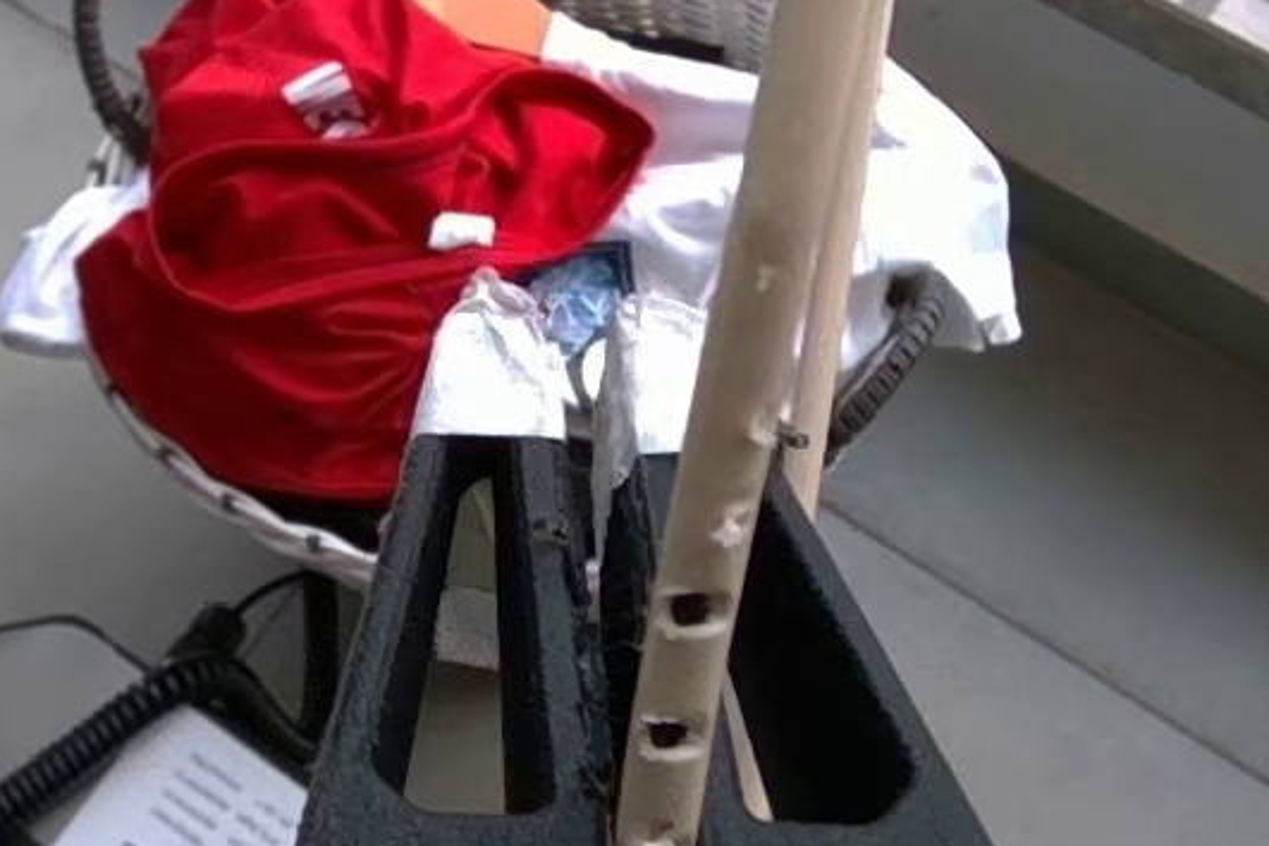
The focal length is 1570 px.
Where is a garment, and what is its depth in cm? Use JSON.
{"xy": [347, 127], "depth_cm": 64.1}
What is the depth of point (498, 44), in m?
0.729
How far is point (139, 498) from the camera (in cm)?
102.7
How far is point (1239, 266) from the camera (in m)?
0.940
